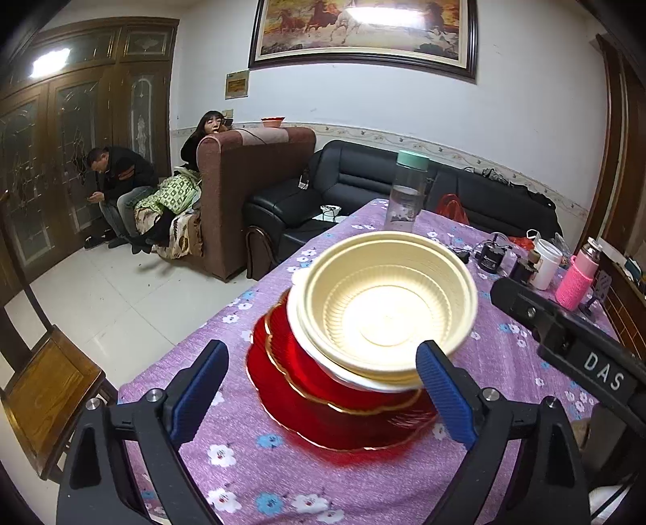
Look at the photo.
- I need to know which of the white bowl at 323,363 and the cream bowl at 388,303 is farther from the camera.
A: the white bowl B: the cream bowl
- B
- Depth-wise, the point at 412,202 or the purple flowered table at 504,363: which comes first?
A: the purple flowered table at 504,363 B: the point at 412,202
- A
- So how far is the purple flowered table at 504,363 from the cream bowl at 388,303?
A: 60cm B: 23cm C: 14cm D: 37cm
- B
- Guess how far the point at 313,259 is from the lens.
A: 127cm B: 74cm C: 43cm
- C
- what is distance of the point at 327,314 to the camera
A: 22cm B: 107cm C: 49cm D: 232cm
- A
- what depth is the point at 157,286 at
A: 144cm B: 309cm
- A
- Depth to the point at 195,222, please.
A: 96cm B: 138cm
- B
